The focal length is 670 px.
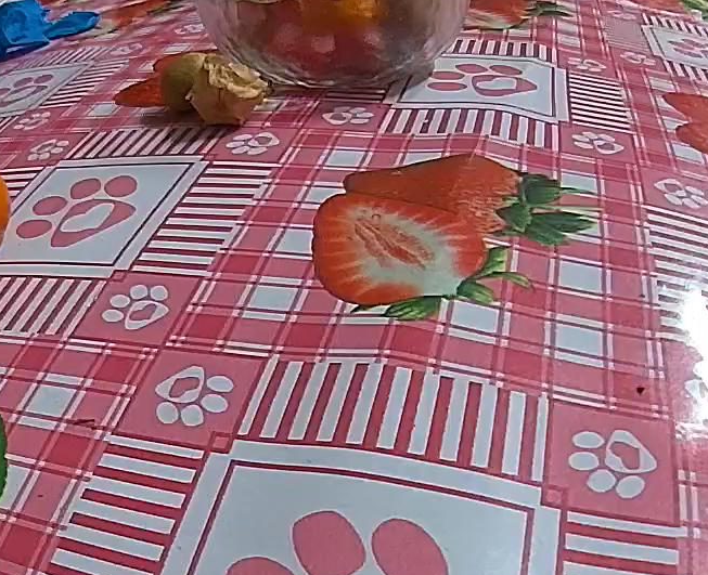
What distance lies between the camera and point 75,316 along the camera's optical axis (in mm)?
180

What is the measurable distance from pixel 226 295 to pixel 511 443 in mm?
88

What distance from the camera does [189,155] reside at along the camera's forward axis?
248 mm

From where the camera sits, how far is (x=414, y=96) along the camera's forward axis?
0.916 feet

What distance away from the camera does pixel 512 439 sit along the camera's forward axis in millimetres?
139

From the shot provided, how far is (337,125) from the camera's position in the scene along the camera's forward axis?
10.23 inches

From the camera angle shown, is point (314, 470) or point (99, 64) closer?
point (314, 470)

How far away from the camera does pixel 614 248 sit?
19.2 cm

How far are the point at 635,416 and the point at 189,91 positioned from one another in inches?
8.44

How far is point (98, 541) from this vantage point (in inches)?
4.88

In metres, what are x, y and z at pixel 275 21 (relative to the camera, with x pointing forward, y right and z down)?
(0.258, -0.032, -0.111)

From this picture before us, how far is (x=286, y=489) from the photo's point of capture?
13.2 centimetres

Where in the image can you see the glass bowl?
[330,12]

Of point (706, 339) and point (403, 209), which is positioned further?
point (403, 209)

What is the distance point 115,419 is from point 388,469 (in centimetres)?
6.7

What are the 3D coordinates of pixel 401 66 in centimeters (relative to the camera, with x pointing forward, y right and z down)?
(27.7, 1.9, -9.7)

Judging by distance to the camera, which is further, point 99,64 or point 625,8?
point 625,8

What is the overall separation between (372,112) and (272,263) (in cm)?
10.5
